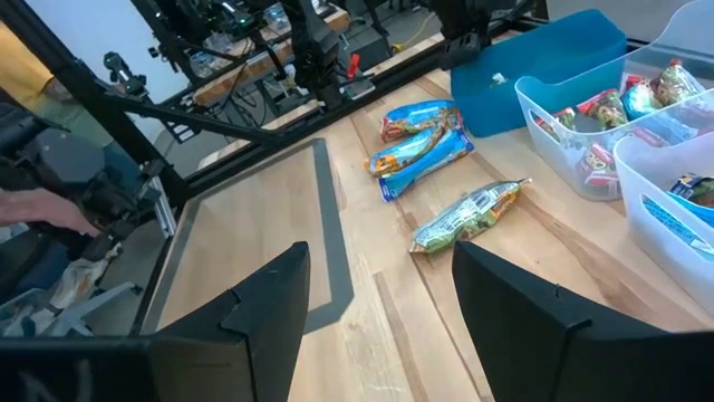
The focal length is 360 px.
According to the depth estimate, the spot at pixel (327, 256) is 428 mm from the camera.
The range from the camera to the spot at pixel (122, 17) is 2402 mm.
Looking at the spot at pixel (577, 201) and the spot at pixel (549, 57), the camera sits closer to the spot at pixel (577, 201).
